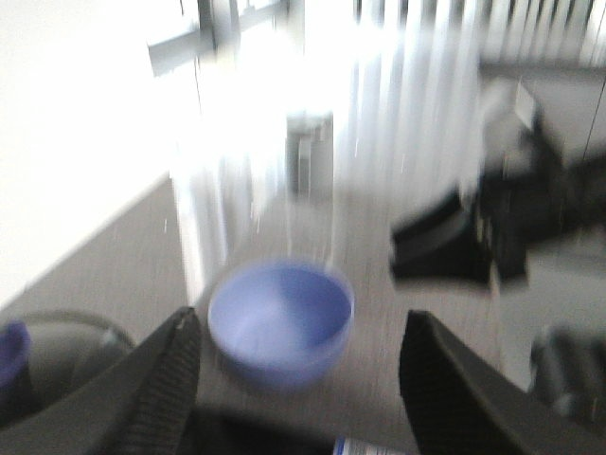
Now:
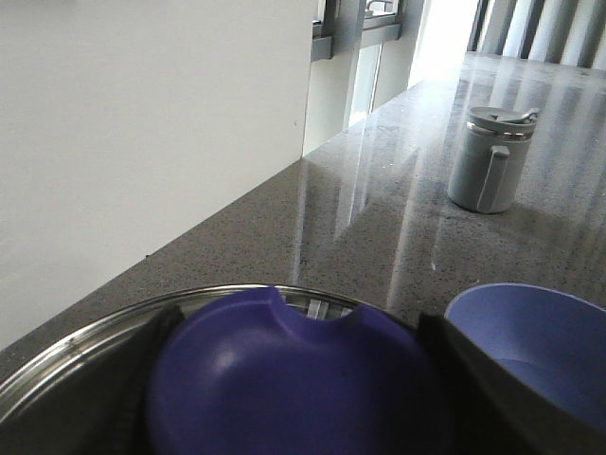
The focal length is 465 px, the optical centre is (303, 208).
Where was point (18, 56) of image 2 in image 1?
out of view
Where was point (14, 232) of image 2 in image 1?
out of view
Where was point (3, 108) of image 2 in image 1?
out of view
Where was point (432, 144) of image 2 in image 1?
hidden
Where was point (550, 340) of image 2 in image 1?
[313, 290]
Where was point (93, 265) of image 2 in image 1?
out of view
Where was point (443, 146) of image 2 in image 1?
hidden
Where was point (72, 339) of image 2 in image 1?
out of view
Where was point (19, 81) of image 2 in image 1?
out of view
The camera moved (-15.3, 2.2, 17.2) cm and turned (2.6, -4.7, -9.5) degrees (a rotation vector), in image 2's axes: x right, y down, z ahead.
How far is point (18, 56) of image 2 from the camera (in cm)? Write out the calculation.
In image 1: out of view, so can't triangulate
Depth ≈ 28.7 cm
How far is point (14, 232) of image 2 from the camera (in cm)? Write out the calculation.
In image 1: out of view, so can't triangulate
Depth ≈ 32.1 cm
